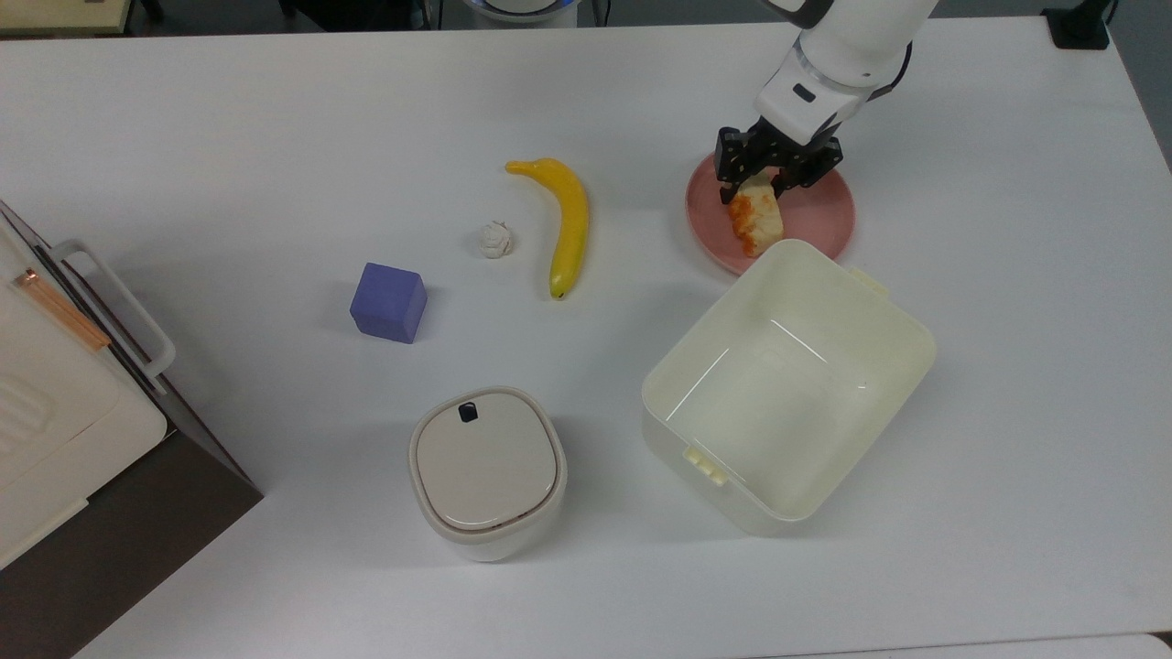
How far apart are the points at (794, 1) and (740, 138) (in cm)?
17.0
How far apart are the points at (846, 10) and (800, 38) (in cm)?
6.8
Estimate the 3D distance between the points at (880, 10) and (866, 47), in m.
0.037
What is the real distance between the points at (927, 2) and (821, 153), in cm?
23.1
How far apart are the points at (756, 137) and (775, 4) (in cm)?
15.0
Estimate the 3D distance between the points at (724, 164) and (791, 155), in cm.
7.1
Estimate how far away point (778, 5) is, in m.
0.727
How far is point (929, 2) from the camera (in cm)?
67.1
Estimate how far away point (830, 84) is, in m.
0.744
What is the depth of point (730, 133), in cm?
85.5
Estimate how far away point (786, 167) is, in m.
0.902
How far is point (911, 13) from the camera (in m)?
0.673
